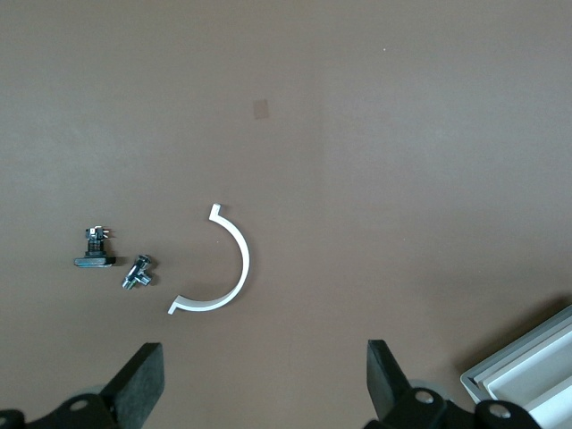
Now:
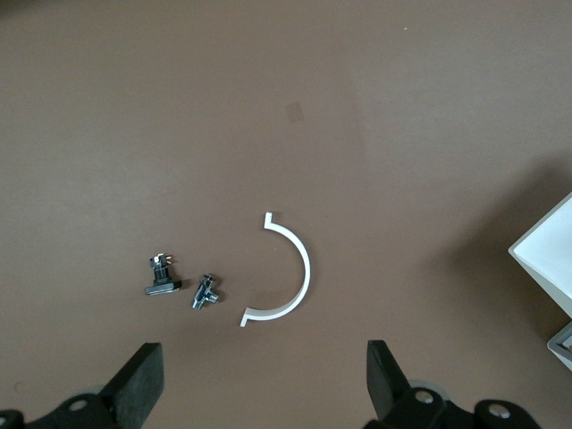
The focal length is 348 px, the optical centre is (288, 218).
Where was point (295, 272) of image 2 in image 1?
[233, 268]
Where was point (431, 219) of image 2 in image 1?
[375, 240]
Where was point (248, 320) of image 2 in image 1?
[176, 308]
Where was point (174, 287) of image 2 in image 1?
[106, 262]
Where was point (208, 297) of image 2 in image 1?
[140, 278]
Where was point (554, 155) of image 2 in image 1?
[499, 200]
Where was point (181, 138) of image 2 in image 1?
[141, 111]
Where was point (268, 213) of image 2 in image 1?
[216, 205]
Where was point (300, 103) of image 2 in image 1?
[268, 101]
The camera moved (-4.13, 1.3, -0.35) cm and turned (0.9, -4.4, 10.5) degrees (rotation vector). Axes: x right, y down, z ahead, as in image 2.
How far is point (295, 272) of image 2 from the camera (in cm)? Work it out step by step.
Match in image 1: (233, 268)
Lens distortion: small
Corrected for the turn = (233, 268) rotated by (-0.9, 4.4, -10.5) degrees = (270, 280)
Parallax in x = 270 - 295 = -25 px
Pixels from centre = 270 - 288 = -18 px
Depth = (focal length * move right - pixels from centre * move ahead) / parallax = (348 * (-4.13) - (-18) * (-0.35)) / (-25) = (-1437.24 - 6.3) / (-25) = -1443.54 / (-25) = 57.7 cm
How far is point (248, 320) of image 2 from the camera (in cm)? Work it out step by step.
Match in image 1: (176, 308)
Lens distortion: small
Corrected for the turn = (176, 308) rotated by (-0.9, 4.4, -10.5) degrees = (223, 328)
Parallax in x = 223 - 248 = -25 px
Pixels from centre = 223 - 288 = -65 px
Depth = (focal length * move right - pixels from centre * move ahead) / parallax = (348 * (-4.13) - (-65) * (-0.35)) / (-25) = (-1437.24 - 22.75) / (-25) = -1459.99 / (-25) = 58.4 cm
